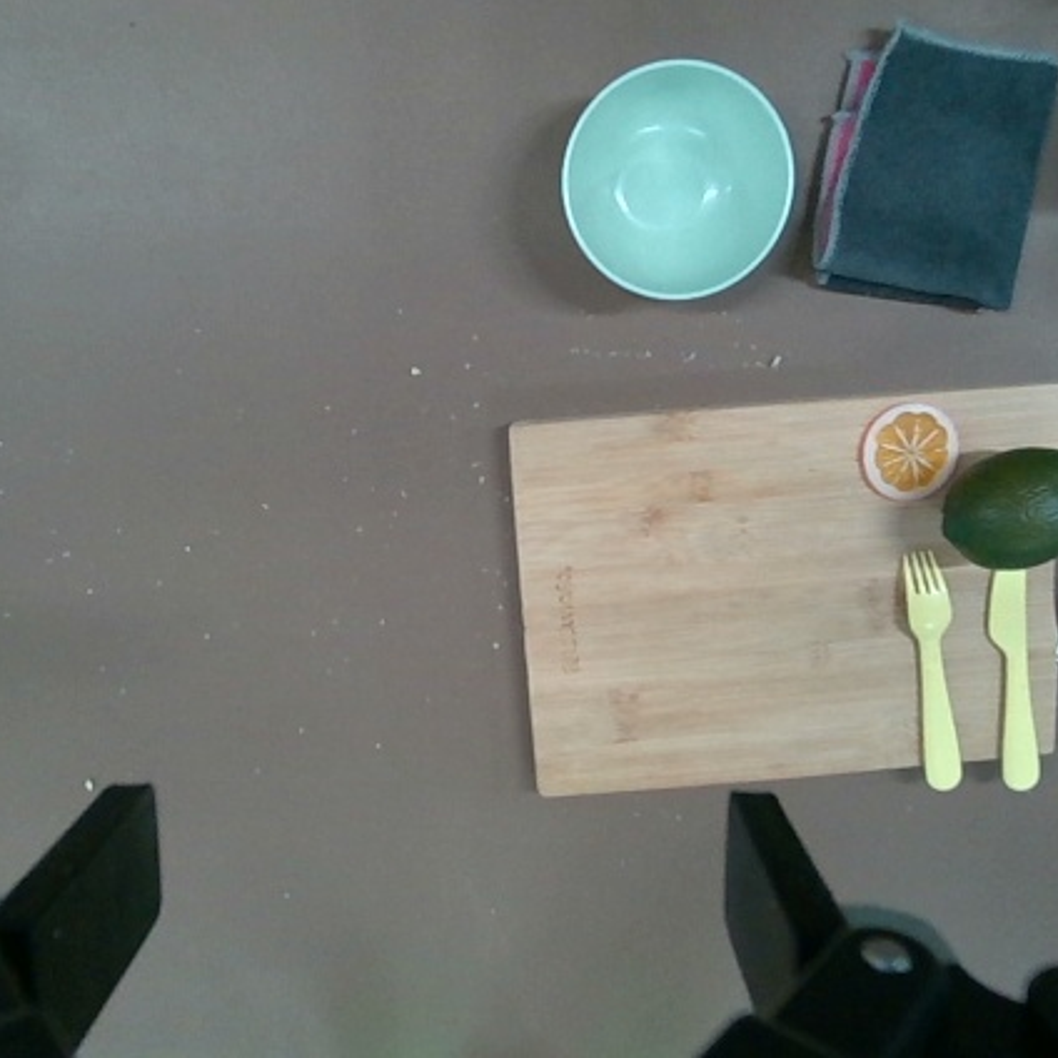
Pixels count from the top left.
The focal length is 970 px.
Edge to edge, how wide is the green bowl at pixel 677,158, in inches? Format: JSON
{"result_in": 4.7}
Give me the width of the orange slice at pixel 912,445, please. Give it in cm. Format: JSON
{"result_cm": 5.5}
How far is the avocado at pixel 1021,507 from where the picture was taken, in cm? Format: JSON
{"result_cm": 51.2}
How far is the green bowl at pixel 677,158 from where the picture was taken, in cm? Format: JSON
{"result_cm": 53.3}
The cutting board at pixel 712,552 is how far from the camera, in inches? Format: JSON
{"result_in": 22.6}
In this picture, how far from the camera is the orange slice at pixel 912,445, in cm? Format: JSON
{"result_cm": 55.8}
